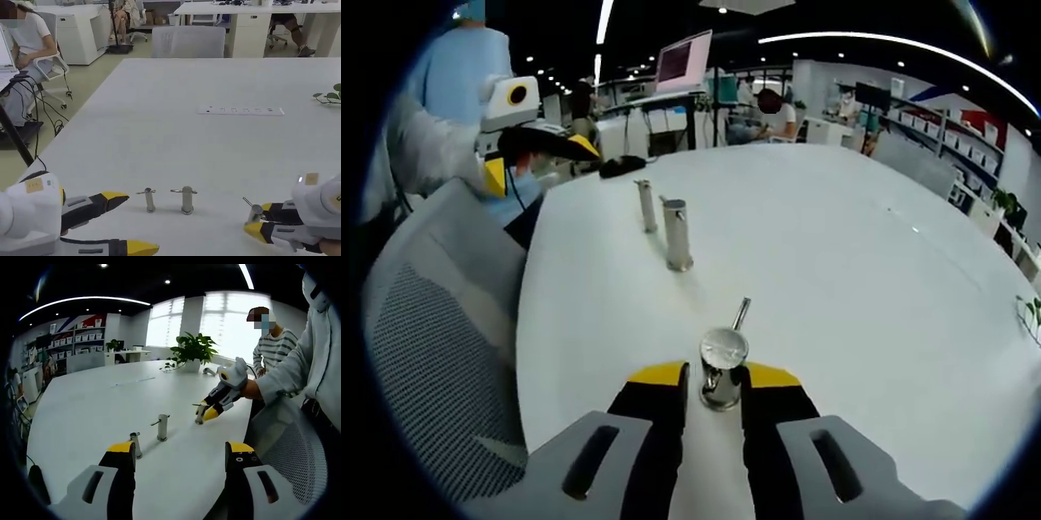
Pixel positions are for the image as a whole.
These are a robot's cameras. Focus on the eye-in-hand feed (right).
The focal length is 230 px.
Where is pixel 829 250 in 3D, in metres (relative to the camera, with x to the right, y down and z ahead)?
(0.140, -0.015, 0.236)

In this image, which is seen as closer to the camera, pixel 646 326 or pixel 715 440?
pixel 715 440

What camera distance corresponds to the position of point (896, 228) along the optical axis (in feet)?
0.94

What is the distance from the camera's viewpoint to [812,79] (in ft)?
11.80

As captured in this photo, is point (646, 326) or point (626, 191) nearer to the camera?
point (646, 326)

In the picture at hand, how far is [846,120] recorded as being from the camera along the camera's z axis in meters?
3.04

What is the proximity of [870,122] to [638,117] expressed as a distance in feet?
11.50

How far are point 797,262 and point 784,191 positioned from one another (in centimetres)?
19.0

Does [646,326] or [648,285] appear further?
[648,285]

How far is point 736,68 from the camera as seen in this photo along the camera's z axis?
4.06 meters

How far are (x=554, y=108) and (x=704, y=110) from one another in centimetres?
406.2

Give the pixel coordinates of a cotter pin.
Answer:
[740, 312]

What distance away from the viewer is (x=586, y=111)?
243.1 cm

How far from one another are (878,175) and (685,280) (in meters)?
0.72

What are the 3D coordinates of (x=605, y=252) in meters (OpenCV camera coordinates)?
(-0.113, -0.012, 0.237)

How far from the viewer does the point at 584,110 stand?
2.40 metres

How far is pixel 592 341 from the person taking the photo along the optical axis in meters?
0.15

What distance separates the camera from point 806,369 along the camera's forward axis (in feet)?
0.45
